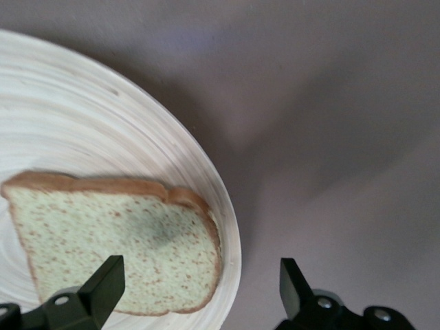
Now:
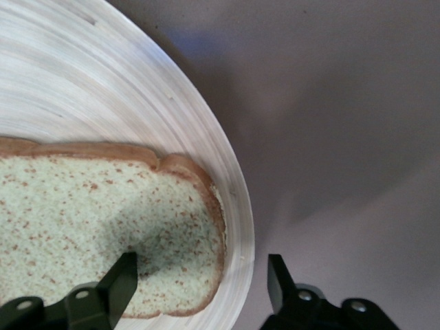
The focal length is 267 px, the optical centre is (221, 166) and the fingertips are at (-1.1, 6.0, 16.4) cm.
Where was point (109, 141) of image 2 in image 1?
[127, 175]
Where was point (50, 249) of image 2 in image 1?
[81, 261]
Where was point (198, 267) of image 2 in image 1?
[199, 274]
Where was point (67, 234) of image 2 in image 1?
[95, 250]
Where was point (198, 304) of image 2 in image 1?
[200, 303]
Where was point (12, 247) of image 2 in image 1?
[52, 259]
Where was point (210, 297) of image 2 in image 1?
[209, 297]
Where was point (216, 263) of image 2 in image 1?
[213, 270]
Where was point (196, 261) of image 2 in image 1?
[197, 270]
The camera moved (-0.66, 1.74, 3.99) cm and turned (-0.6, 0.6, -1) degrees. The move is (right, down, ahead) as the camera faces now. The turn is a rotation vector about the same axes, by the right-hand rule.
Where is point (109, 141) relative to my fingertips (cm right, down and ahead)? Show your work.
Same point in image 1: (127, 175)
Lens distortion: small
Without the rotation = (127, 175) rotated by (0.6, -0.6, 1) degrees = (124, 171)
Disparity in y = 171 - 141 = 30 px
Pixels from centre = 171 - 166 = 5 px
Depth = (focal length * move down - pixels from centre * move ahead) / disparity = (267 * 1.74 - 5 * 3.99) / 30 = (464.58 - 19.95) / 30 = 444.63 / 30 = 14.8 cm
Right of the camera = (x - centre x) * depth / focal length = (109 - 221) * 14.8 / 267 = -6.2 cm
Down from the camera = (y - centre y) * depth / focal length = (141 - 166) * 14.8 / 267 = -1.4 cm
Offset = (right, down, depth) - fingertips = (-6.2, -1.4, 14.8) - (-1.1, 6.0, 16.4) = (-5.1, -7.4, -1.6) cm
Between the fingers? no
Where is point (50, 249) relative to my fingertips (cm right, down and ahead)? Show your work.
Same point in image 1: (81, 261)
Lens distortion: small
Without the rotation = (81, 261) rotated by (0.6, -0.6, 1) degrees = (76, 256)
Disparity in x = 76 - 50 = 26 px
Pixels from centre = 76 - 221 = -145 px
Depth = (focal length * move right - pixels from centre * move ahead) / disparity = (267 * (-0.66) - (-145) * 3.99) / 26 = (-176.22 - (-578.55)) / 26 = 402.33 / 26 = 15.5 cm
Right of the camera ≈ -10.1 cm
Down from the camera ≈ 4.9 cm
Offset = (right, down, depth) - fingertips = (-10.1, 4.9, 15.5) - (-1.1, 6.0, 16.4) = (-9.0, -1.1, -0.9) cm
Between the fingers? no
